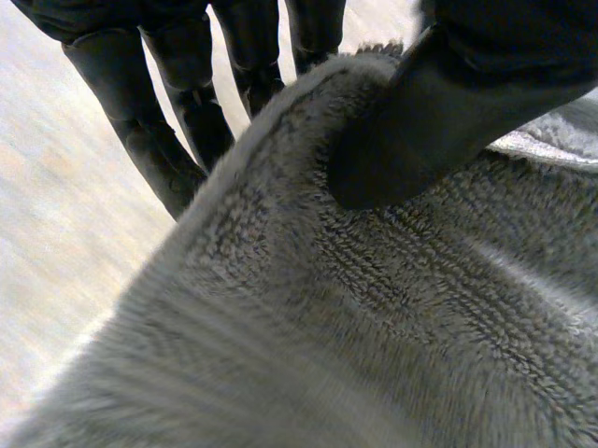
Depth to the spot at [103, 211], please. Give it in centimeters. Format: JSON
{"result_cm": 57.2}

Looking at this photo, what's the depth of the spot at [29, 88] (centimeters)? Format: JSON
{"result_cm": 53.5}

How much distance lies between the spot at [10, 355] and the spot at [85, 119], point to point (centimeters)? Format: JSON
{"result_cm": 37.1}

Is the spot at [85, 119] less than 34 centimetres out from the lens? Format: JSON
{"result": false}

